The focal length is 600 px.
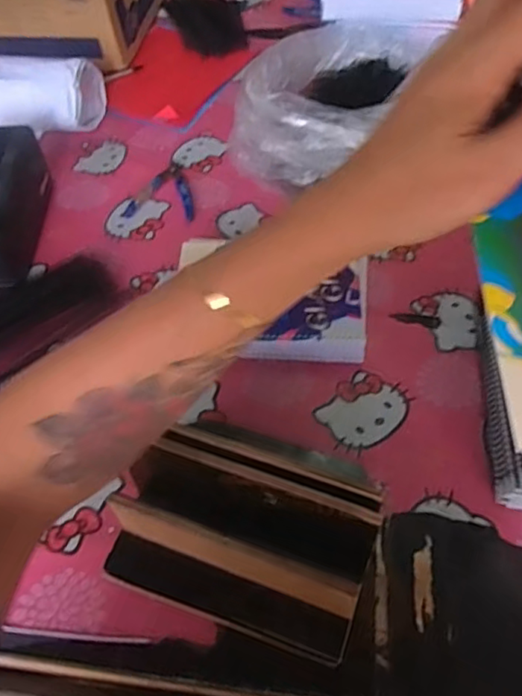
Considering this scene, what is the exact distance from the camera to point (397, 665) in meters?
0.456

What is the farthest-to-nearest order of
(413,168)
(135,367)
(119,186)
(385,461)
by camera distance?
(119,186)
(385,461)
(135,367)
(413,168)

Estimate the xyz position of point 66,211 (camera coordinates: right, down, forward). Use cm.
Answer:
(-25.5, -18.2, 78.3)

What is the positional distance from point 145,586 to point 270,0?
3.822 ft

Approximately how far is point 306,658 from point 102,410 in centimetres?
27.7

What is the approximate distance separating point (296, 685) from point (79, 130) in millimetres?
768

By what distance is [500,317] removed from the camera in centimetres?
26.5

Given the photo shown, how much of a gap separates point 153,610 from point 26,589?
10.4 centimetres

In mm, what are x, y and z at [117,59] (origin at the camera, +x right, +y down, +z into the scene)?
(-241, -486, 975)

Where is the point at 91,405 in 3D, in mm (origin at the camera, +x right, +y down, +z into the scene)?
(-81, 27, 291)

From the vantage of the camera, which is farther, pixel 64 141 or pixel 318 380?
pixel 64 141

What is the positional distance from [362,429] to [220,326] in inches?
12.40

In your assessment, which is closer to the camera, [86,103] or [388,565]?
[388,565]

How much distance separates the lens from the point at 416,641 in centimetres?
46.4

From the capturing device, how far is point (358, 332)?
60.6 centimetres

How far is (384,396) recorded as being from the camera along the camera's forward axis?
590mm

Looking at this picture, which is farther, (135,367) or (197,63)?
(197,63)

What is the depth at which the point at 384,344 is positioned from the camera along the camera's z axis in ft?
2.063

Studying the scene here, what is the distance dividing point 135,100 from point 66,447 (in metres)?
0.793

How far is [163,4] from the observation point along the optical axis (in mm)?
1162

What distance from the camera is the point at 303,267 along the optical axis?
27.3 centimetres

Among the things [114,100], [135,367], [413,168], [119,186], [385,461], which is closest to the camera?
[413,168]

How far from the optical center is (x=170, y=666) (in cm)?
46.5
